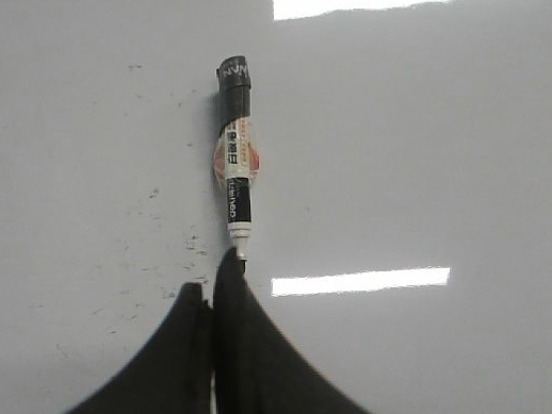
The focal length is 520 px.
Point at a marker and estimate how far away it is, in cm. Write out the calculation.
Position in the image: (239, 159)
Opposite edges: (236, 56), (236, 248)
Size in the image = 248 - 56 = 192 px
Actual size: about 12.2 cm
Distance = focal length * actual size / size in the image = 520 * 12.2 / 192 = 33.0 cm
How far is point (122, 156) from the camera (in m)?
0.353
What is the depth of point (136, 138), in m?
0.355
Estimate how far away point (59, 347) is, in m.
0.327
